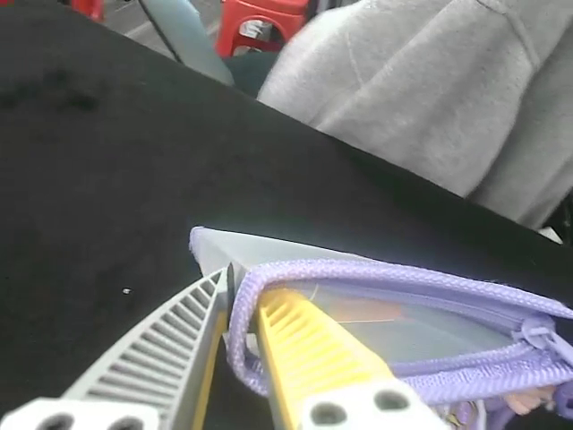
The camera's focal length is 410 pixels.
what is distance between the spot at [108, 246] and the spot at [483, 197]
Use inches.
19.9 in.

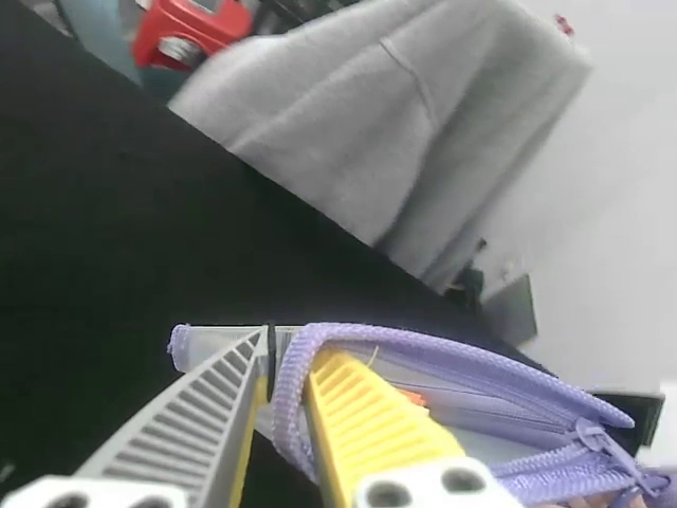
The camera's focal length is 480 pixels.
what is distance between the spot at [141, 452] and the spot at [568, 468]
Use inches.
4.3 in.

